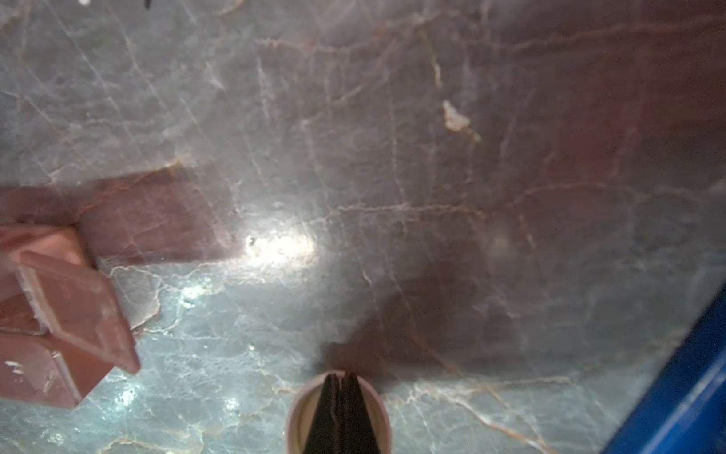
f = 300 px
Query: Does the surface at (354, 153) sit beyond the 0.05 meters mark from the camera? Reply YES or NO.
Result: YES
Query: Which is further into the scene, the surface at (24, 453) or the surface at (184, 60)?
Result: the surface at (24, 453)
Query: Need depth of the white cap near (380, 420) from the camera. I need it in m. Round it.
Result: 0.11 meters
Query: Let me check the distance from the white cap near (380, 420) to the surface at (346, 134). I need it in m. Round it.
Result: 0.09 meters
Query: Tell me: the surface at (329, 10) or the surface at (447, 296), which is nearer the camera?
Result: the surface at (329, 10)
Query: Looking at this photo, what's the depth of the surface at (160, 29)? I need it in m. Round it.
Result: 0.07 meters
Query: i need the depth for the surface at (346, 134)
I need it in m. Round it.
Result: 0.07 meters
